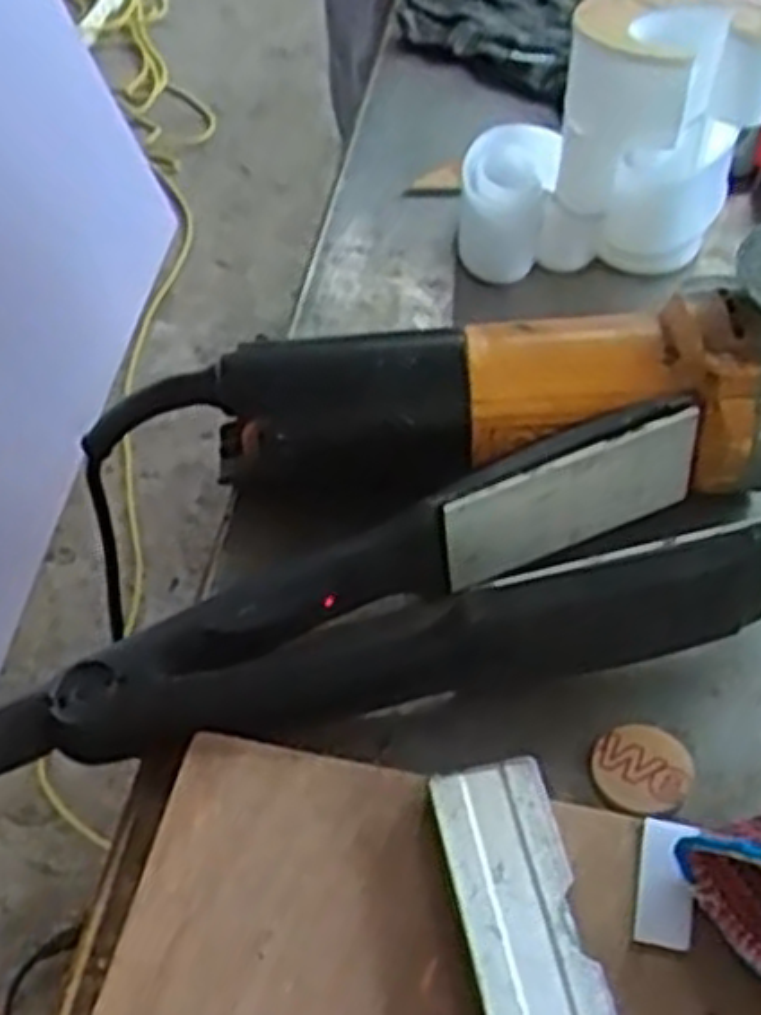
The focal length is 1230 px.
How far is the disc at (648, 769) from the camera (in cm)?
41.2
